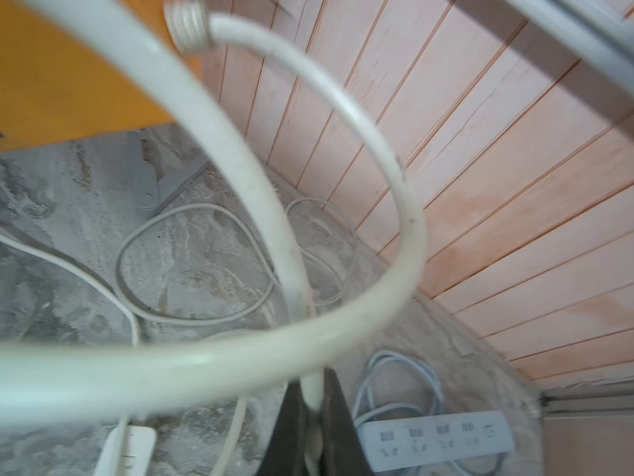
Work out how far the spot at x=559, y=327 is from the camera's viewpoint. Use millimeters.
Roughly 433 mm from the viewpoint.

Work out how far the spot at x=568, y=185 is from the camera's viewpoint. Use millimeters.
Roughly 334 mm from the viewpoint.

Work out how far the spot at x=260, y=427 is from the camera's viewpoint. Use millimeters.
Roughly 312 mm from the viewpoint.

